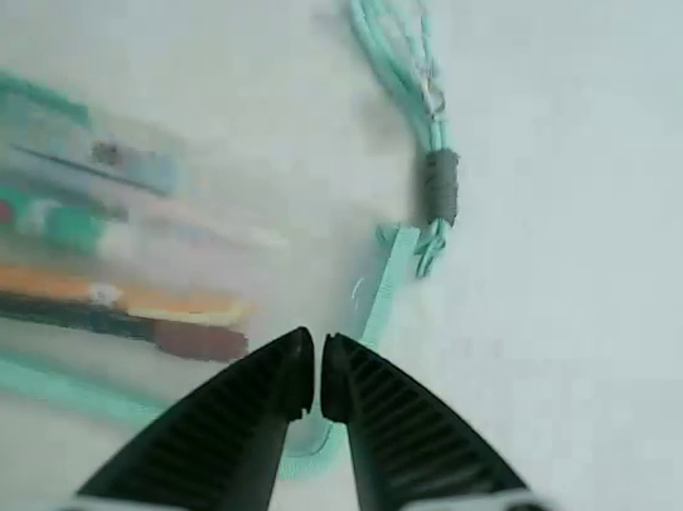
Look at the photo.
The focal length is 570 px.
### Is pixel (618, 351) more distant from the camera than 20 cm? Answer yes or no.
yes

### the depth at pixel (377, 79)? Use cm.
29.7 cm

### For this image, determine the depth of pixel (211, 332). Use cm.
26.3 cm

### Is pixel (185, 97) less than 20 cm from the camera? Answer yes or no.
no

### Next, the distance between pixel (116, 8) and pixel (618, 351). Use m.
0.312 m

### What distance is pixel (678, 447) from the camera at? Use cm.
30.6 cm

